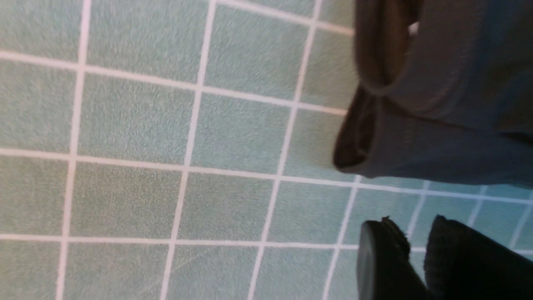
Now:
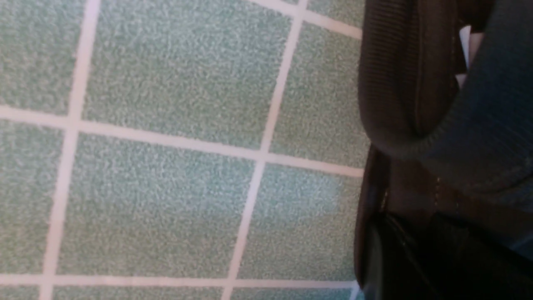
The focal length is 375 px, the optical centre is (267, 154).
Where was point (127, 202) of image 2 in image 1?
[223, 131]
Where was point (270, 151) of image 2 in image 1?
[299, 101]
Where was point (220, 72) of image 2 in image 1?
[271, 58]
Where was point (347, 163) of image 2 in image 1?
[346, 108]
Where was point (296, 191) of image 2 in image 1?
[314, 126]
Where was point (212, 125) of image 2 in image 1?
[267, 87]
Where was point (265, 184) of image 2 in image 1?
[295, 122]
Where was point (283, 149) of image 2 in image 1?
[307, 100]
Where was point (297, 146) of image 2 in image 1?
[314, 100]
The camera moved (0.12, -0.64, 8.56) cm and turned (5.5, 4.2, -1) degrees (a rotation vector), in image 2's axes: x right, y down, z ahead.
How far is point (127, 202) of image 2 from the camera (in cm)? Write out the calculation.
Match in image 1: (223, 131)
Lens distortion: small
Corrected for the turn = (223, 131) rotated by (-5.5, -4.2, 1) degrees = (195, 166)
Disparity in x = 195 - 127 = 68 px
Pixels from centre = 195 - 267 = -72 px
Depth = (focal length · move right - pixels from centre · move ahead) / disparity = (375 · 0.12 - (-72) · 8.56) / 68 = (45 - (-616.32)) / 68 = 661.32 / 68 = 9.7 cm
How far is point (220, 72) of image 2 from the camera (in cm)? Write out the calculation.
Match in image 1: (271, 58)
Lens distortion: small
Corrected for the turn = (271, 58) rotated by (-5.5, -4.2, 1) degrees = (245, 95)
Disparity in x = 245 - 220 = 25 px
Pixels from centre = 245 - 267 = -22 px
Depth = (focal length · move right - pixels from centre · move ahead) / disparity = (375 · 0.12 - (-22) · 8.56) / 25 = (45 - (-188.32)) / 25 = 233.32 / 25 = 9.3 cm
